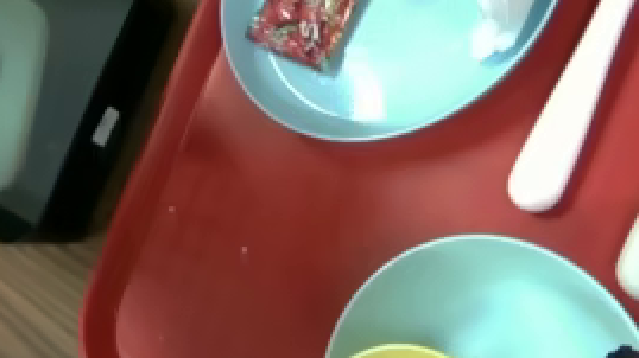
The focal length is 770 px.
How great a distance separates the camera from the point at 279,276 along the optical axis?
14.86 inches

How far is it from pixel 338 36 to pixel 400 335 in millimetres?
149

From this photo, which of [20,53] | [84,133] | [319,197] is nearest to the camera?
[20,53]

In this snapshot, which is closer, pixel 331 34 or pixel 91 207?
pixel 331 34

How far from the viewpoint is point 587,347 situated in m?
0.287

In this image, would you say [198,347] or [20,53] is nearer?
[20,53]

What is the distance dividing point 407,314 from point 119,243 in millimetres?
180

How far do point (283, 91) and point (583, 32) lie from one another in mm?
144

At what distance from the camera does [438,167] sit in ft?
1.147

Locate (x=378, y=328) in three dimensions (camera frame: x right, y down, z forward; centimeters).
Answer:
(2.2, 5.8, 31.3)

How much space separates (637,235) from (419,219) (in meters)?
0.089

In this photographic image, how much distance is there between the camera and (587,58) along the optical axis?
318 millimetres

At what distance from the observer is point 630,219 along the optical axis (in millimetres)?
306

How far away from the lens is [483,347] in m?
0.310

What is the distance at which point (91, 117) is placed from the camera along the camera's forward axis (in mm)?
424

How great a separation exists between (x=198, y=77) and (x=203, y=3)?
4.2cm

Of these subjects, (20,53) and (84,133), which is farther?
(84,133)

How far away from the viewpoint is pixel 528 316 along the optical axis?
300 millimetres

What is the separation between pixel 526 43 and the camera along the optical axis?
0.337 meters

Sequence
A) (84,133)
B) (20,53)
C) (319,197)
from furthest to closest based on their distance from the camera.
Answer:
(84,133), (319,197), (20,53)

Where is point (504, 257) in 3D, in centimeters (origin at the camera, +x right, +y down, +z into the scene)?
(6.7, 2.8, 29.3)

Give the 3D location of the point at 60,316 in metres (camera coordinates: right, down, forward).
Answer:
(-0.151, 0.080, 0.444)

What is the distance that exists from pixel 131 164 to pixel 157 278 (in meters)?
0.072
